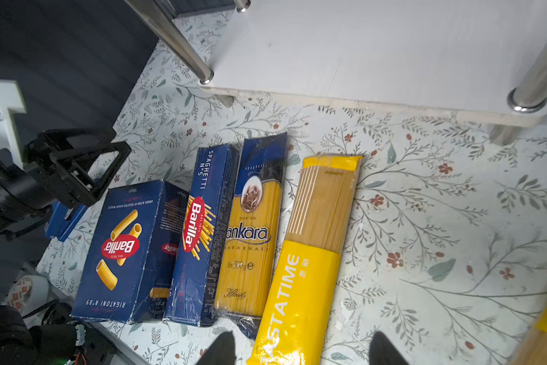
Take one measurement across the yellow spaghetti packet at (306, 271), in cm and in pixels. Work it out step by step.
Actual size ≈ 7.7 cm
Opposite edges: (277, 265), (336, 277)
Size in the image = √((336 − 277)² + (277 − 265)²) = 60 px
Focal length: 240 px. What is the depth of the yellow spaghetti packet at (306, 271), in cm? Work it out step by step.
Depth = focal length × actual size ÷ size in the image = 240 × 7.7 ÷ 60 = 30.8 cm
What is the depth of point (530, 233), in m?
0.26
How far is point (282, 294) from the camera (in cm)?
30.3
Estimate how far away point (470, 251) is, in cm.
27.0
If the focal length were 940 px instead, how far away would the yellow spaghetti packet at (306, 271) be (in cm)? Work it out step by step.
Depth = focal length × actual size ÷ size in the image = 940 × 7.7 ÷ 60 = 120.6 cm
